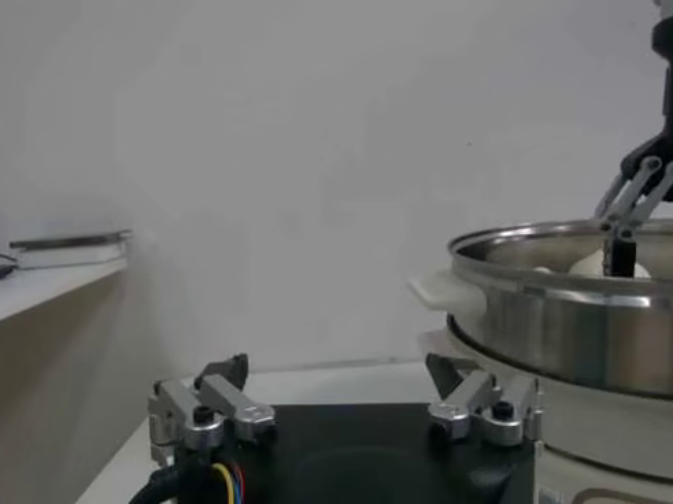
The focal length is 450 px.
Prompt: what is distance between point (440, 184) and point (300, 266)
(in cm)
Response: 24.6 centimeters.

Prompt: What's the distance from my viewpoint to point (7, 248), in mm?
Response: 708 millimeters.

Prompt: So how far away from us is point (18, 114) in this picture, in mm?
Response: 681 millimeters.

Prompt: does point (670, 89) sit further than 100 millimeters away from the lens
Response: Yes.

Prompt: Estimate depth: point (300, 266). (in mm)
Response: 712 millimeters.

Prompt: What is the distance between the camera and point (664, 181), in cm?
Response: 30.1 centimeters.

